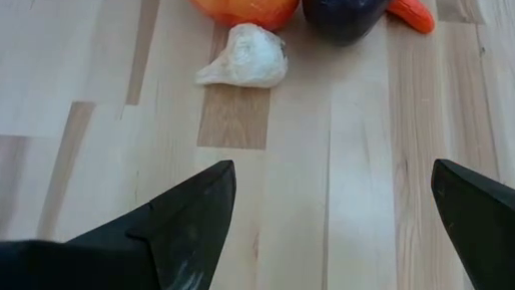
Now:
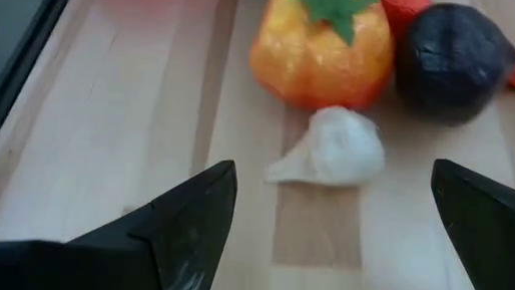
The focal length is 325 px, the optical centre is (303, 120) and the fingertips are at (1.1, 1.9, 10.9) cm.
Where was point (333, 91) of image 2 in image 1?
[246, 10]
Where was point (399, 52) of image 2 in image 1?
out of view
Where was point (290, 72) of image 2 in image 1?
out of view
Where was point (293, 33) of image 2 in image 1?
out of view
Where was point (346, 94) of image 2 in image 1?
[257, 13]
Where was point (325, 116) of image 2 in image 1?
[239, 31]
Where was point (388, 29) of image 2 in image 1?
out of view
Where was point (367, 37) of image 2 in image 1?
out of view
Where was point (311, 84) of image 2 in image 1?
[228, 3]
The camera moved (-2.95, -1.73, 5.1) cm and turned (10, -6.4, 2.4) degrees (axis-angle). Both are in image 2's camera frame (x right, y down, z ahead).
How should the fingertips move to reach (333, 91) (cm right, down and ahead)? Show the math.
In image 1: (246, 10)
Lens distortion: small
Corrected for the turn = (246, 10) rotated by (-10, 6.4, -2.4) degrees = (281, 73)
Disparity in x = 281 - 333 = -52 px
Pixels from centre = 281 - 303 = -22 px
Depth = (focal length · move right - pixels from centre · move ahead) / disparity = (325 · (-2.95) - (-22) · 5.1) / (-52) = (-958.75 - (-112.2)) / (-52) = -846.55 / (-52) = 16.3 cm
Right of the camera = (x - centre x) · depth / focal length = (333 - 303) · 16.3 / 325 = 1.5 cm
Down from the camera = (y - centre y) · depth / focal length = (91 - 120) · 16.3 / 325 = -1.5 cm
Offset = (right, down, depth) - fingertips = (1.5, -1.5, 16.3) - (1.1, 1.9, 10.9) = (0.4, -3.4, 5.4) cm
Is that point where the fingertips would close? no
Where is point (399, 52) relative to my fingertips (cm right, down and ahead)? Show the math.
In image 1: out of view, so can't triangulate
Estimated depth ≈ 17.0 cm
Right of the camera = (x - centre x) · depth / focal length = (399 - 303) · 17.0 / 325 = 5.0 cm
Down from the camera = (y - centre y) · depth / focal length = (52 - 120) · 17.0 / 325 = -3.6 cm
Offset = (right, down, depth) - fingertips = (5.0, -3.6, 17.0) - (1.1, 1.9, 10.9) = (3.9, -5.5, 6.1) cm
Is that point where the fingertips would close? no
